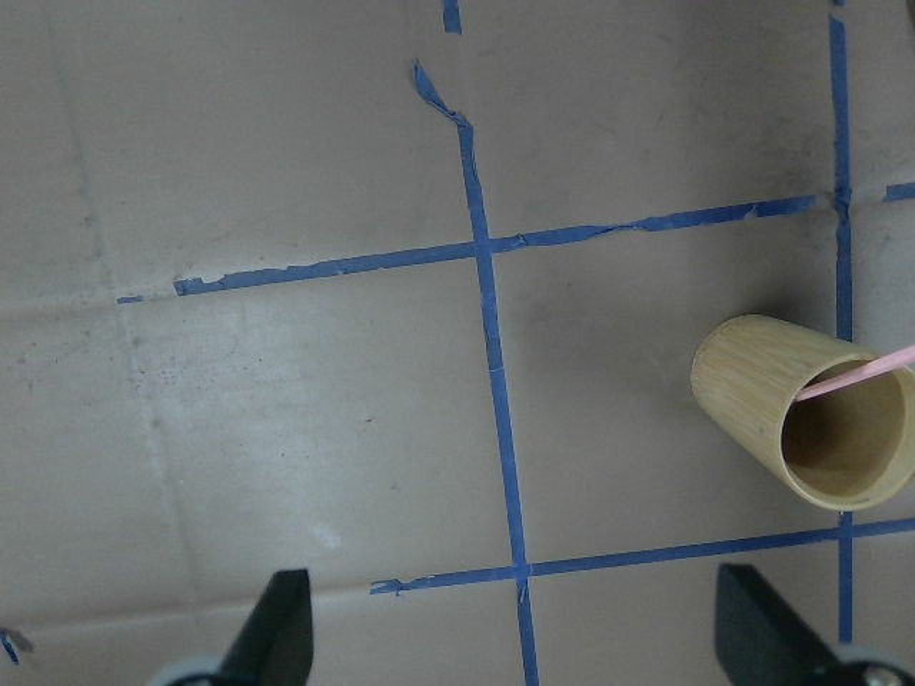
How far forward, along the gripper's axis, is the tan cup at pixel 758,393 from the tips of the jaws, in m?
0.200 m forward.
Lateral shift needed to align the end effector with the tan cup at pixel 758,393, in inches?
Just about 5.9 in to the right.
